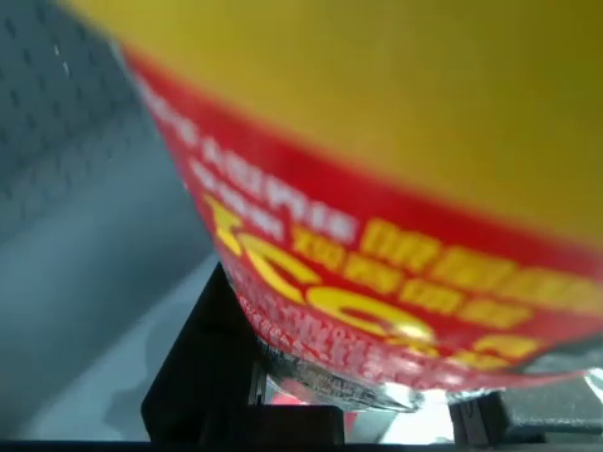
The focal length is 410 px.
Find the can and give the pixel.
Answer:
(415,214)

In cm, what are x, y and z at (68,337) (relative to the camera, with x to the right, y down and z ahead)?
(-19.0, 9.1, 34.4)

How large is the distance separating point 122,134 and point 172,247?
0.142 m

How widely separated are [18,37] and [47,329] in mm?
229

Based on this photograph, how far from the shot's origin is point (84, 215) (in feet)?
1.357

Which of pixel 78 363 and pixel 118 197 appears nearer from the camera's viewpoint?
pixel 78 363

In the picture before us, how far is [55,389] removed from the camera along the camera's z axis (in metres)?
0.319

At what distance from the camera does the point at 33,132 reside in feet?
1.194

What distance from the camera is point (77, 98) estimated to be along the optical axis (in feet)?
1.255

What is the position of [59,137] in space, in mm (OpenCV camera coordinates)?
(-221, -82, 387)

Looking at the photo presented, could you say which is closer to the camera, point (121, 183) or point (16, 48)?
point (16, 48)

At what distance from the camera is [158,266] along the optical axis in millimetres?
386

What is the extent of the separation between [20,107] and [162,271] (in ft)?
0.579

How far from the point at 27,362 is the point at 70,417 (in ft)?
0.199

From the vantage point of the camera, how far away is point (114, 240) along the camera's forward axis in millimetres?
399

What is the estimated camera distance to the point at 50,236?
0.398m

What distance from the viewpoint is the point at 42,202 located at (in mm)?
405
